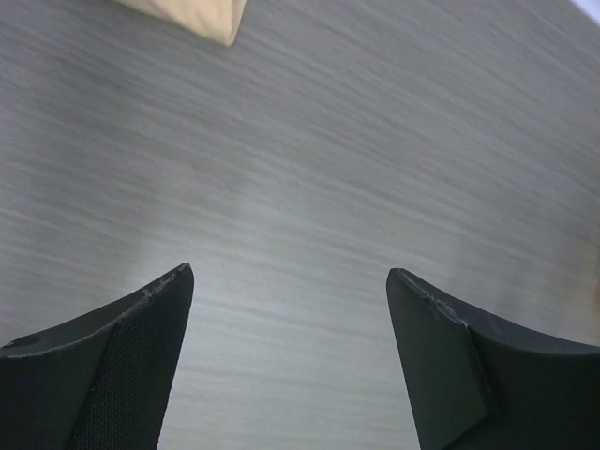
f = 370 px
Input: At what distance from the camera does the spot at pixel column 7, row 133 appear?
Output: 28 cm
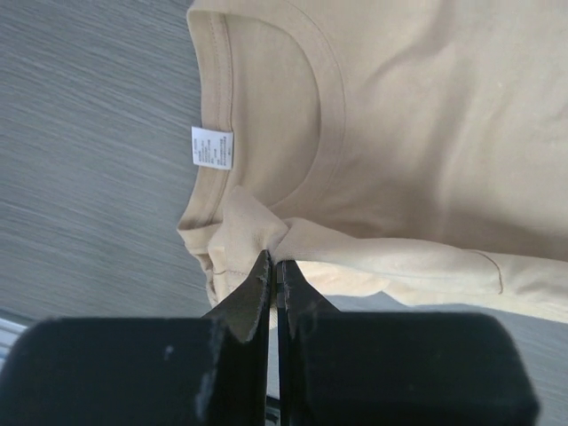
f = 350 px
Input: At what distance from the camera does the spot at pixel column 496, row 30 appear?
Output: 21 cm
